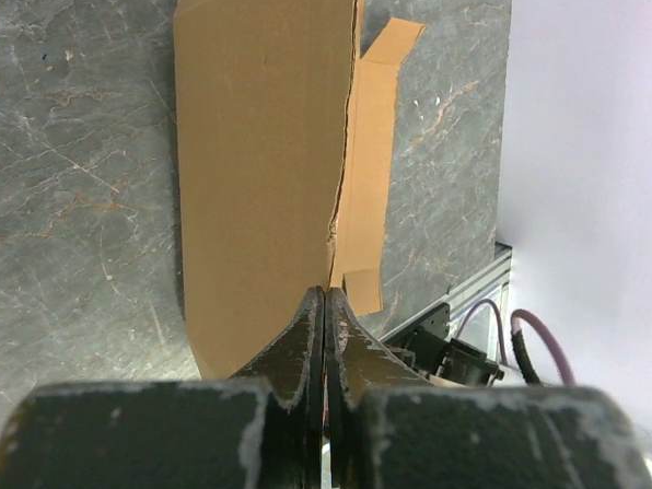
Input: distance camera the point at (621, 218)
Give it in mm. Digits only.
Output: 680
Input: Tell me the distance from the viewpoint to the point at (465, 111). Give it in mm. Digits only.
Output: 630
Input: Depth-wise, the point at (451, 380) or the point at (47, 246): which comes first?
Output: point at (47, 246)
